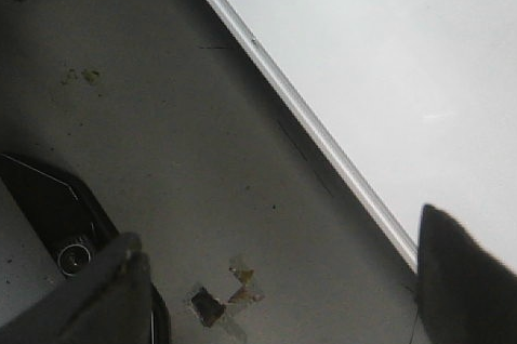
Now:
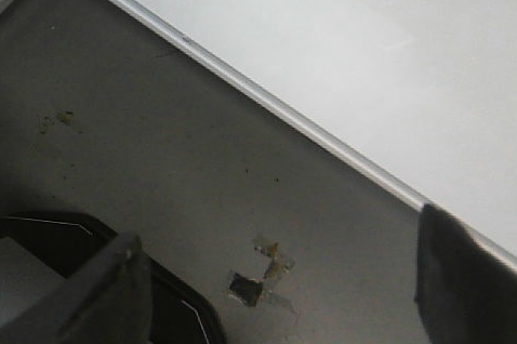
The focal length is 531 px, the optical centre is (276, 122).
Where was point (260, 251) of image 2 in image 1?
[233, 273]
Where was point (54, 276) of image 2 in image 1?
[28, 229]
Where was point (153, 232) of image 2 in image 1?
[135, 217]
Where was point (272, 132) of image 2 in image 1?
[284, 159]
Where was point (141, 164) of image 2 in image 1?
[147, 147]
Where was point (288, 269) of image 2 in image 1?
[255, 301]
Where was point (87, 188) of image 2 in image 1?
[86, 152]
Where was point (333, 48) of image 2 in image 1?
[410, 106]
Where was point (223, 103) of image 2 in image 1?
[247, 114]
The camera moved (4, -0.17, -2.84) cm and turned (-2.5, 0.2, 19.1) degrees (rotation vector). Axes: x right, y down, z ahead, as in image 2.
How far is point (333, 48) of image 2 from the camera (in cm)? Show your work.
In image 1: (410, 106)
Lens distortion: small
Corrected for the turn = (410, 106) rotated by (2.5, -0.2, -19.1) degrees = (392, 40)
Parallax in x = 392 - 333 = 59 px
Pixels from centre = 392 - 276 = 116 px
Depth = (focal length * move right - pixels from centre * move ahead) / parallax = (531 * 4 - 116 * (-2.84)) / 59 = (2124 - (-329.44)) / 59 = 2453.44 / 59 = 41.6 cm
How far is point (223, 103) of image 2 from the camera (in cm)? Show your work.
In image 1: (247, 114)
Lens distortion: small
Corrected for the turn = (247, 114) rotated by (2.5, -0.2, -19.1) degrees = (240, 101)
Parallax in x = 240 - 223 = 17 px
Pixels from centre = 240 - 276 = -36 px
Depth = (focal length * move right - pixels from centre * move ahead) / parallax = (531 * 4 - (-36) * (-2.84)) / 17 = (2124 - 102.24) / 17 = 2021.76 / 17 = 118.9 cm
